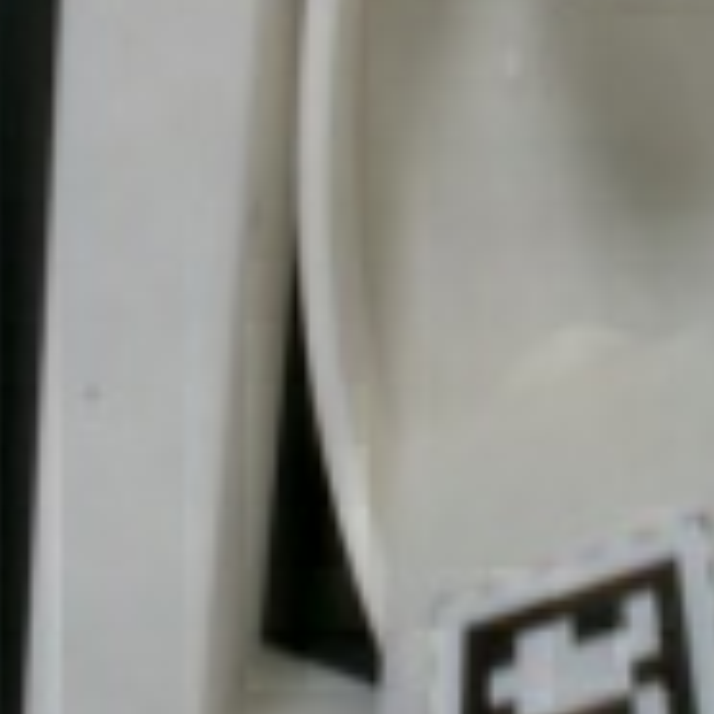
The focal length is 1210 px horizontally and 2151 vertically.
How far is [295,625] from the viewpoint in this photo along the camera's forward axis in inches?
6.69

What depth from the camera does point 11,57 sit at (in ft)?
0.55

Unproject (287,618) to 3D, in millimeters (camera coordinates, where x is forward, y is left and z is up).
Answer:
(170, 10, -20)

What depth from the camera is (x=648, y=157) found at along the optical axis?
145 millimetres

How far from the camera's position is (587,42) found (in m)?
0.14

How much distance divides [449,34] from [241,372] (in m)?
0.04

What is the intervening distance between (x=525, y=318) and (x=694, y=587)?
5.0cm

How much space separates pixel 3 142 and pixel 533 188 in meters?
0.07

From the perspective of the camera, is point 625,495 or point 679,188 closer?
point 625,495

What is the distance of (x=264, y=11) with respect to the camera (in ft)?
0.44

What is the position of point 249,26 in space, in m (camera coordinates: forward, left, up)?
(0.132, 0.011, 0.020)

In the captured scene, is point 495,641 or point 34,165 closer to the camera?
point 495,641

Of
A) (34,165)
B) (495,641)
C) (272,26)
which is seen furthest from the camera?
(34,165)

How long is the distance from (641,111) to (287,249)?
0.150 ft

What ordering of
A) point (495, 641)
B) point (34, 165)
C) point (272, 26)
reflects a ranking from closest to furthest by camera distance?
point (495, 641), point (272, 26), point (34, 165)

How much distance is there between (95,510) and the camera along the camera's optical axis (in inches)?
5.57

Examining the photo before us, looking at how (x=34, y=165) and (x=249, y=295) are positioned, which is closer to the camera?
(x=249, y=295)

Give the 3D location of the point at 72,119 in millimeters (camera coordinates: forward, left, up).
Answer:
(136, 30, 14)

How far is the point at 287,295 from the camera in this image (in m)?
0.16

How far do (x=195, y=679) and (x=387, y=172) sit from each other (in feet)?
0.14

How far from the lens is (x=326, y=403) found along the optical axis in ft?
0.45

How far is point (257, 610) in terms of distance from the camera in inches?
6.49
